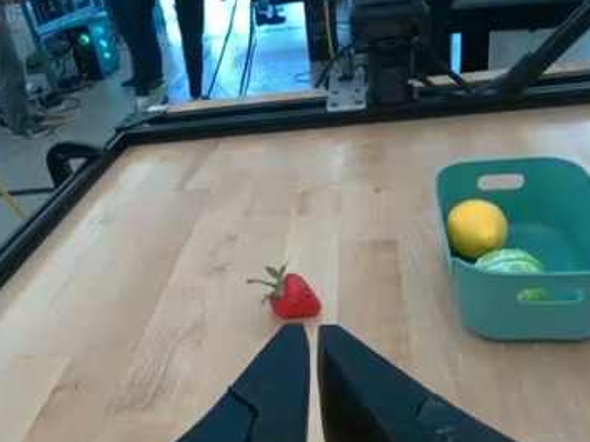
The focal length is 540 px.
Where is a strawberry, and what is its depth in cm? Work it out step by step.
Location: (292, 301)
Endpoints: (266, 268), (302, 316)
Span in pixels = √((302 − 266)² + (316 − 268)²) = 60 px
Real span ≈ 4.2 cm
Distance from the camera = focal length × real span / span in pixels = 540 × 4.2 / 60 = 37.8 cm
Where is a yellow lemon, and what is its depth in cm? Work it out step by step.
Location: (474, 219)
Endpoints: (450, 238), (502, 215)
Span in pixels = √((502 − 450)² + (238 − 215)²) = 57 px
Real span ≈ 3.9 cm
Distance from the camera = focal length × real span / span in pixels = 540 × 3.9 / 57 = 36.9 cm
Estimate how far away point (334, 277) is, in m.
0.419
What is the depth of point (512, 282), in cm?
29.5
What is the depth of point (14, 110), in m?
3.508
